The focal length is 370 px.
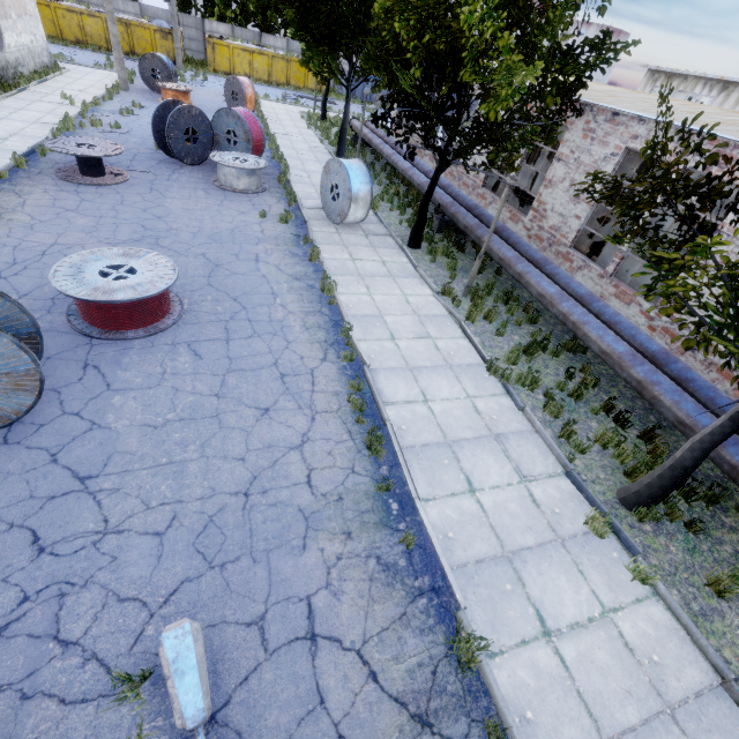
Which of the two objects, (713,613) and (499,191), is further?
(499,191)

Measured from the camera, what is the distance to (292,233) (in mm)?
12008

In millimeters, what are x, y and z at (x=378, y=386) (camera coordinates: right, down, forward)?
(172, 333, 7359)

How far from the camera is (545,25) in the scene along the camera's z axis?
27.2 feet

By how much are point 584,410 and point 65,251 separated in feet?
41.4

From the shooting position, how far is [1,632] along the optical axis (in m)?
3.71

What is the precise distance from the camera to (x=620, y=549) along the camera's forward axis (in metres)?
5.75

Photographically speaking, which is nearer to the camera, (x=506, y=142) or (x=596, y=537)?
(x=596, y=537)

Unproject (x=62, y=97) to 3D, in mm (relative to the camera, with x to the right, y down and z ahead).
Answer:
(-15375, -13638, 18531)

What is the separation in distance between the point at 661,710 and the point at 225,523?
5.65 m

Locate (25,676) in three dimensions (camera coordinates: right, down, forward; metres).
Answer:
(-3.26, 2.91, 3.51)

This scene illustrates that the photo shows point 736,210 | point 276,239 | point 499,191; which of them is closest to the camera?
point 736,210

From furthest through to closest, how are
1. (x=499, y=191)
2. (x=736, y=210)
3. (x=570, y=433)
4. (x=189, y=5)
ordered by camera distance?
1. (x=189, y=5)
2. (x=499, y=191)
3. (x=570, y=433)
4. (x=736, y=210)

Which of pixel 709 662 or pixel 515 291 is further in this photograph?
pixel 515 291

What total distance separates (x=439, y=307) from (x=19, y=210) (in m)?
11.6

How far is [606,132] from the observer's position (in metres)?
11.4

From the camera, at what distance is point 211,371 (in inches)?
271

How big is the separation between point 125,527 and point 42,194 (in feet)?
37.4

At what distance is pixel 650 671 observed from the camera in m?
4.56

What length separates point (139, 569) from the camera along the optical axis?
14.2 ft

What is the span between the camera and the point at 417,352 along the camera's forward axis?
8.54 metres

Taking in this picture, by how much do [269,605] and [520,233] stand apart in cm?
1533

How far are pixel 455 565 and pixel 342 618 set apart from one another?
1.68 meters
